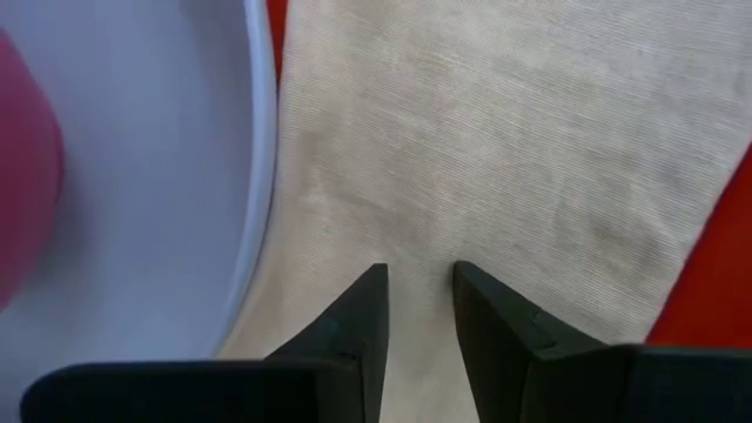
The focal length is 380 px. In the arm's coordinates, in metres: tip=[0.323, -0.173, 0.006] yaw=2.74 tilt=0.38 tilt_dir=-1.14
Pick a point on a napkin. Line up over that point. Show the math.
Napkin: pixel (505, 154)
Spot straight below the gripper: (423, 270)
Offset right in the image: about 0.023 m
Offset up in the image: about 0.035 m
Image right, in the arm's axes = (cos(yaw), sin(yaw)) = (cos(2.74), sin(2.74)) = (-0.920, 0.391)
Image up, in the arm's axes = (-sin(yaw), cos(yaw)) = (-0.391, -0.920)
Move = offset right * image right + offset up * image up = 0.023 * (-0.920, 0.391) + 0.035 * (-0.391, -0.920) = (-0.035, -0.023) m
Goal = tip + move = (0.323, -0.173) + (-0.035, -0.023) = (0.288, -0.196) m
Length of the move = sqrt((-0.035)^2 + (-0.023)^2) = 0.042 m
Lined up already (within 0.02 m)? 0.042 >= 0.02, so no
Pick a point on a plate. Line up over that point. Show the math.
Plate: pixel (166, 154)
Spot straight below the gripper: (423, 270)
Offset right in the image: about -0.089 m
Offset up in the image: about 0.036 m
Image right, in the arm's axes = (cos(yaw), sin(yaw)) = (cos(2.74), sin(2.74)) = (-0.920, 0.391)
Image up, in the arm's axes = (-sin(yaw), cos(yaw)) = (-0.391, -0.920)
Move = offset right * image right + offset up * image up = -0.089 * (-0.920, 0.391) + 0.036 * (-0.391, -0.920) = (0.068, -0.068) m
Goal = tip + move = (0.323, -0.173) + (0.068, -0.068) = (0.391, -0.241) m
Length of the move = sqrt(0.068^2 + (-0.068)^2) = 0.096 m
Lined up already (within 0.02 m)? 0.096 >= 0.02, so no
